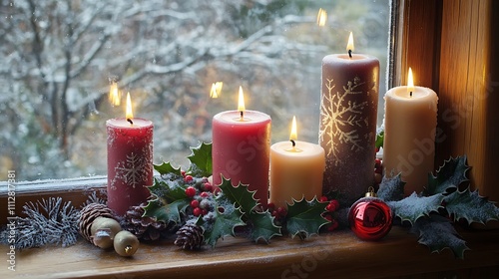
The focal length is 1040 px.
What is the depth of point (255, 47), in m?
1.314
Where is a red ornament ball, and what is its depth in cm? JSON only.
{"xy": [370, 218], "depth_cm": 121.0}
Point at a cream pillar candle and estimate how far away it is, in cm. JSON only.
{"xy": [410, 135], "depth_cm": 127.9}
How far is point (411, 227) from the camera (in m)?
1.252
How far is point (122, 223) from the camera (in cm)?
122.2
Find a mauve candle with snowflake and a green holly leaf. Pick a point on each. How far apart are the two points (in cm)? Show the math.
Mauve candle with snowflake: at (349, 123), depth ≈ 125.6 cm
Green holly leaf: at (416, 206), depth ≈ 122.3 cm
Difference across the image ≈ 12.4 cm
Depth difference = 125.6 - 122.3 = 3.3 cm
Distance = √(difference across the image² + depth difference²) = √(12.4² + 3.3²) = 12.8 cm
